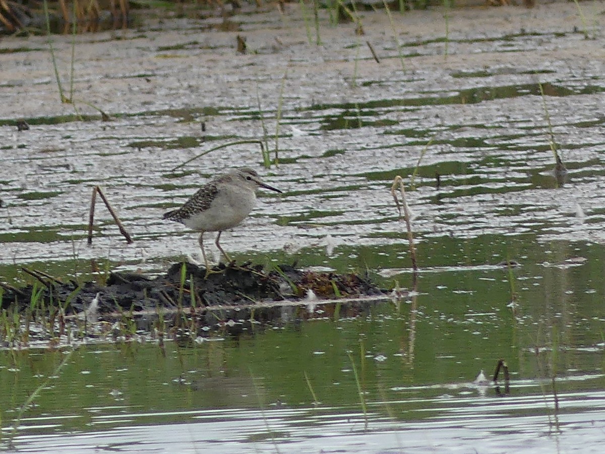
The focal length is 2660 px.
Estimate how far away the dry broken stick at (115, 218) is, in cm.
1509.4
